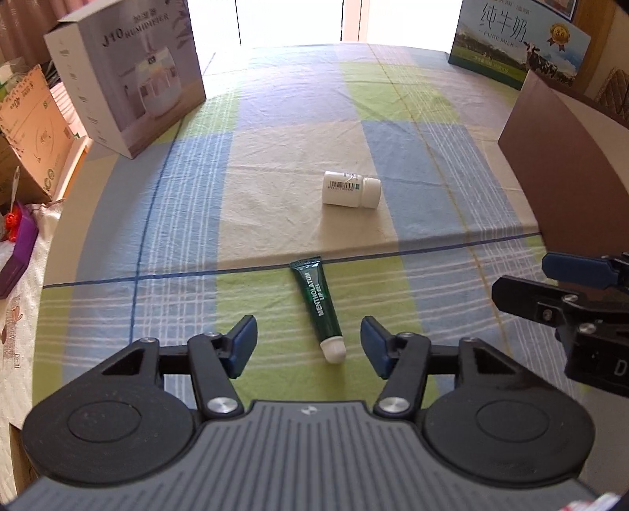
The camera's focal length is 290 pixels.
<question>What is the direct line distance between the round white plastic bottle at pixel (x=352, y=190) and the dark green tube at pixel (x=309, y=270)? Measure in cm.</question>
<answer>7.1 centimetres</answer>
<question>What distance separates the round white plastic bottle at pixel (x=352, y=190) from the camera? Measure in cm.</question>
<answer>22.4 centimetres</answer>
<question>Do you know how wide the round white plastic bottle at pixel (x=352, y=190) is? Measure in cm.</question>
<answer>2.6 centimetres</answer>
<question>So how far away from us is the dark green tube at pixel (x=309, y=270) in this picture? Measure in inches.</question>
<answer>8.3 inches</answer>
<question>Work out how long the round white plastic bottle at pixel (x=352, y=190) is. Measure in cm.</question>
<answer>4.7 centimetres</answer>
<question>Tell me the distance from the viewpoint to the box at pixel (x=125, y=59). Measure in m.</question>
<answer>0.197 metres</answer>
